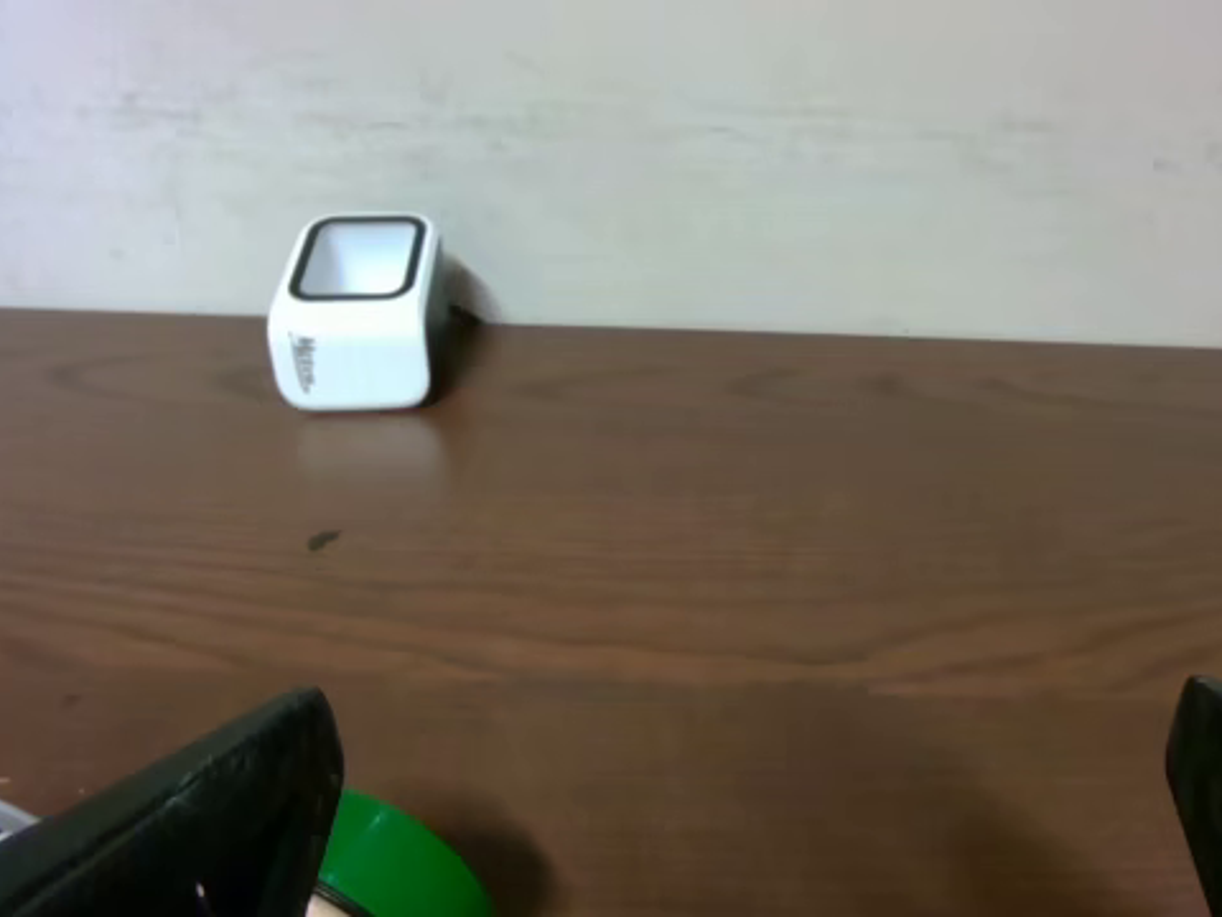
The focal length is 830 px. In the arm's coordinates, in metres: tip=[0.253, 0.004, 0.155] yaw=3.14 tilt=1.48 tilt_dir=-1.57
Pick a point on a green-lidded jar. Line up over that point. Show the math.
Green-lidded jar: at (393, 869)
Spot straight below the gripper: below the image
Error right in the image ≈ -0.080 m
Error up in the image ≈ 0.052 m
Image right, in the arm's axes = (cos(yaw), sin(yaw)) = (cos(3.14), sin(3.14)) = (-1.000, 0.002)
Image up, in the arm's axes = (-sin(yaw), cos(yaw)) = (-0.002, -1.000)
Move = error right · image right + error up · image up = -0.080 · (-1.000, 0.002) + 0.052 · (-0.002, -1.000) = (0.080, -0.052) m
Target = tip + move = (0.253, 0.004) + (0.080, -0.052) = (0.333, -0.048) m
Length of the move = √(0.080² + (-0.052)²) = 0.095 m
Lined up already (within 0.02 m)? 0.095 ≥ 0.02, so no
